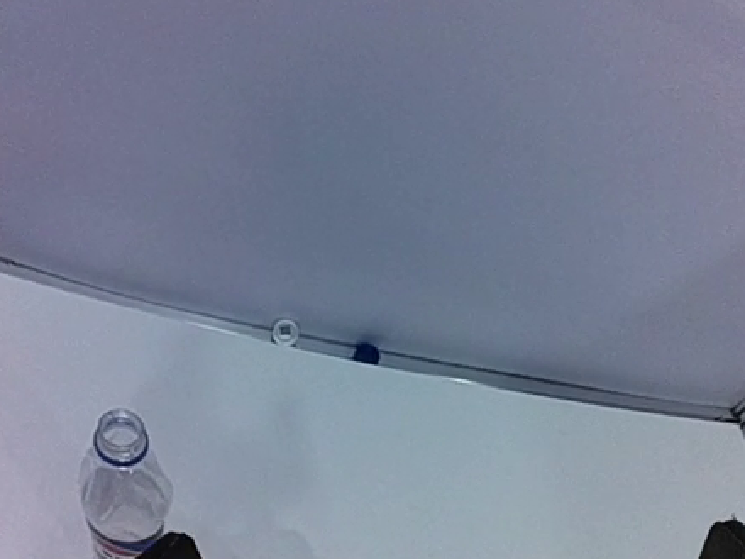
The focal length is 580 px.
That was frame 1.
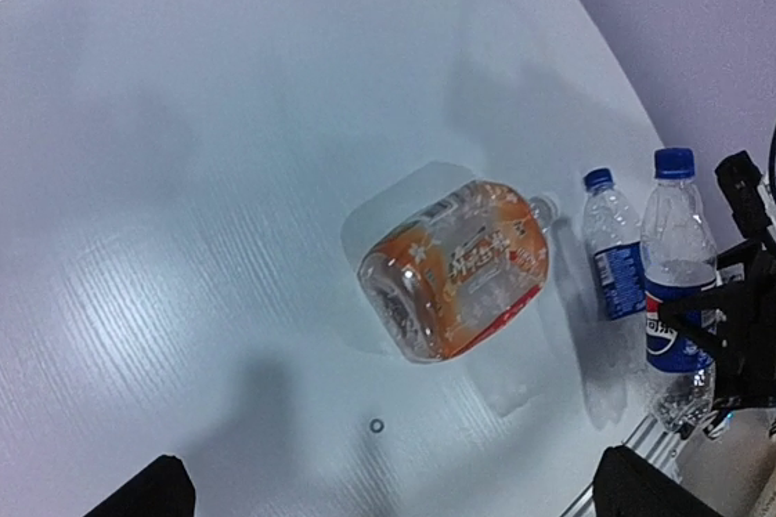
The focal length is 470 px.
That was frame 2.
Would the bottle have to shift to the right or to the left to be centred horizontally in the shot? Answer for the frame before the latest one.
right

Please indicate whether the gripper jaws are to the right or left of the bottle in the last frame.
left

